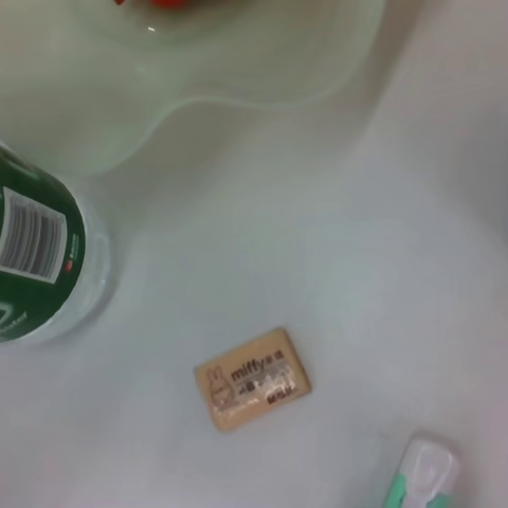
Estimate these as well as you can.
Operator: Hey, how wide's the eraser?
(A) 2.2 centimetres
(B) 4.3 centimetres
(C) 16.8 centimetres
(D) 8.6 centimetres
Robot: (A) 2.2 centimetres
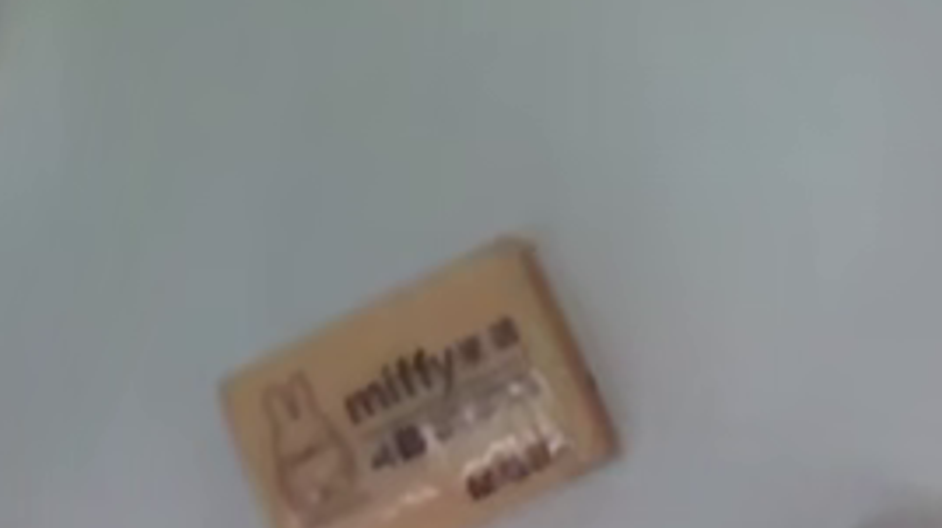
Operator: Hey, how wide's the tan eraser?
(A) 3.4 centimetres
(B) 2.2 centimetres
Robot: (B) 2.2 centimetres
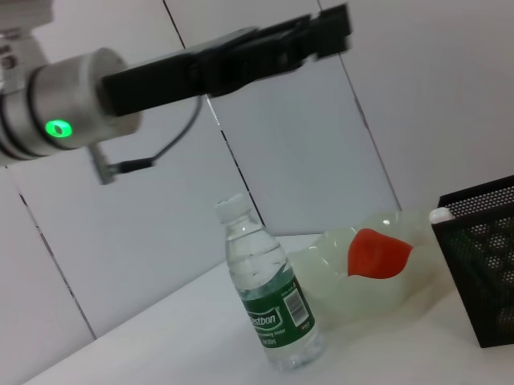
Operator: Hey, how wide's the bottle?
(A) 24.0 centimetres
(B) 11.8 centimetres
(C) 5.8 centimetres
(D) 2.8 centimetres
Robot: (C) 5.8 centimetres
